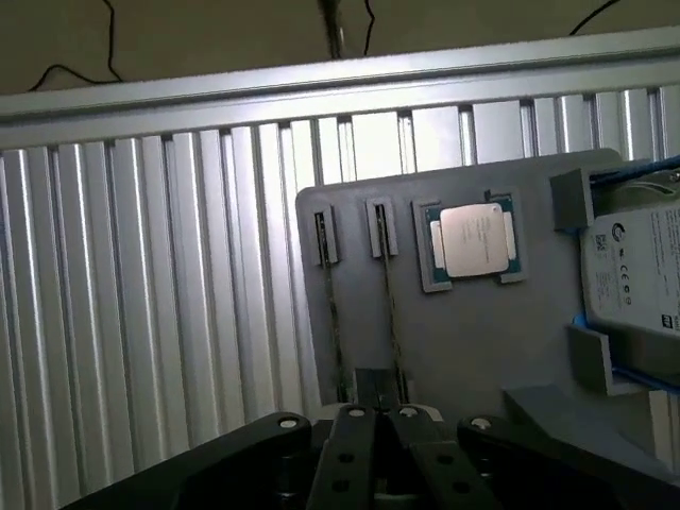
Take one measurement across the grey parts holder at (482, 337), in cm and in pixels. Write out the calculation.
Actual size ≈ 17.0 cm
Edge pixels: (308, 299), (579, 281)
Apparent size = sqrt((579 - 308)^2 + (299 - 281)^2) = 272 px
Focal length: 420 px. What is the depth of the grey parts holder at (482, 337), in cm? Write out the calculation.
Depth = focal length * actual size / apparent size = 420 * 17.0 / 272 = 26.2 cm
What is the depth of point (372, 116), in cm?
27.4
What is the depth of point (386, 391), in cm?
13.1
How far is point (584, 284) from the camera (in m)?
0.250
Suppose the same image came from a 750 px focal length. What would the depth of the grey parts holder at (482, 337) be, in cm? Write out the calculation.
Depth = focal length * actual size / apparent size = 750 * 17.0 / 272 = 46.9 cm
